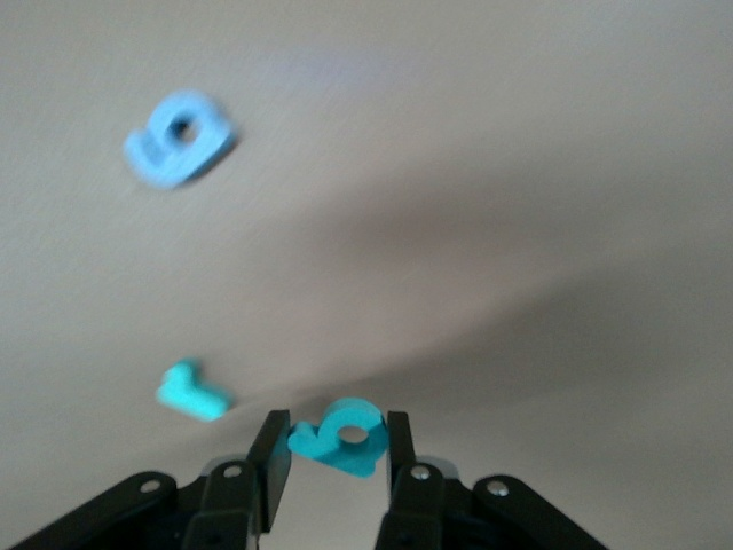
The actual distance between the spot at <62, 421> and the spot at <97, 322> is close to 4.7 cm.
From the lens, the spot at <190, 348> is about 17.7 cm away.
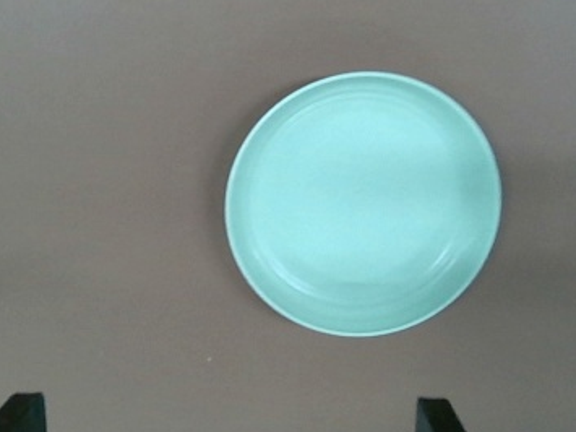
The actual distance between the spot at <140, 242> and the spot at <77, 148> is close to 8.6 cm.
From the lens, the spot at <140, 242> is about 48.5 cm away.
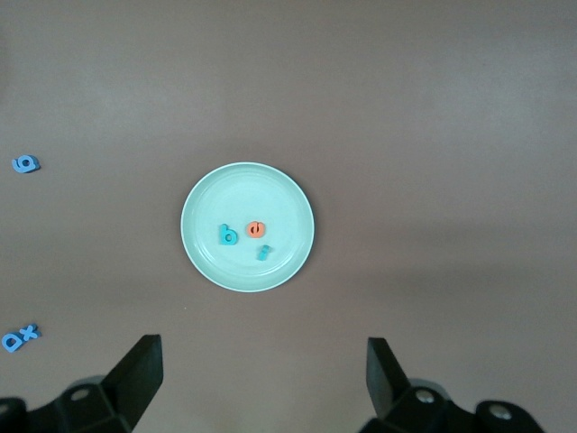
The actual distance between the spot at <117, 328> and the spot at <55, 79> is close to 39.9 cm.
From the lens, the spot at <117, 328> is about 58.0 cm away.
